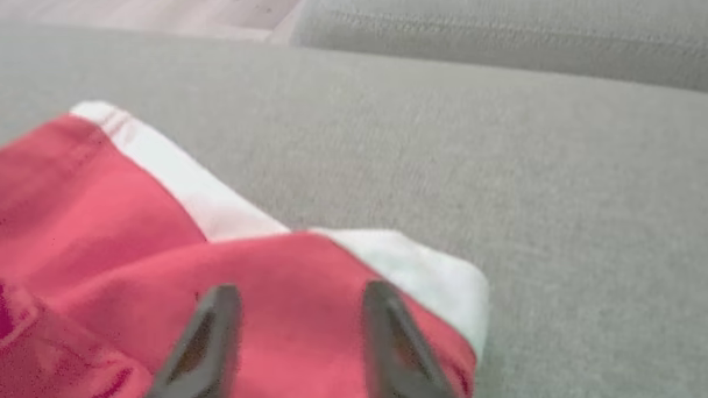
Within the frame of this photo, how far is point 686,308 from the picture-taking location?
8.20 inches

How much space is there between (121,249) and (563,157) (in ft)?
0.663

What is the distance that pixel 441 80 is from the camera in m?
0.342

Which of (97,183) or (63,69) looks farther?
(63,69)

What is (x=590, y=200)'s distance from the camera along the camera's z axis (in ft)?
0.828

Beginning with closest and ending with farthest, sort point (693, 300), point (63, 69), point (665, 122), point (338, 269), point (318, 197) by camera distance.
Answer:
point (338, 269), point (693, 300), point (318, 197), point (665, 122), point (63, 69)

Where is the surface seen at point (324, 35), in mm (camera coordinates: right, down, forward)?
(-28, -147, 534)

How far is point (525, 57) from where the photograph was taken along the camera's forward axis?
492 millimetres

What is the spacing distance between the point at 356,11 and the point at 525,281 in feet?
1.216

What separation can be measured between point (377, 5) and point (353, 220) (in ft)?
1.097

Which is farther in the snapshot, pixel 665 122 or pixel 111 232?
pixel 665 122

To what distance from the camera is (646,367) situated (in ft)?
0.623

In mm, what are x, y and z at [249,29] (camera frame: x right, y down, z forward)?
(-226, -363, 1255)

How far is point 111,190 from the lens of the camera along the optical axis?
18.1 cm

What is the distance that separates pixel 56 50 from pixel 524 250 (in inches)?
13.21

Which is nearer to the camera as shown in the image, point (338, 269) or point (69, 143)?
point (338, 269)

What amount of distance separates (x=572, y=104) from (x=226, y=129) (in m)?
0.183

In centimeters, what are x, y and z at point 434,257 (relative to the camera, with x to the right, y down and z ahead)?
(2.5, 1.9, 18.4)

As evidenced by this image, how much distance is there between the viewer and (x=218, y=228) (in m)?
0.180

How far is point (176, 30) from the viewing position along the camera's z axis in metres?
1.272

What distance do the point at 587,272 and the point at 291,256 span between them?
0.121 meters

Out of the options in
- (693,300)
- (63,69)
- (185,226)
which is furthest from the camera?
(63,69)

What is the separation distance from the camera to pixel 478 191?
10.07 inches
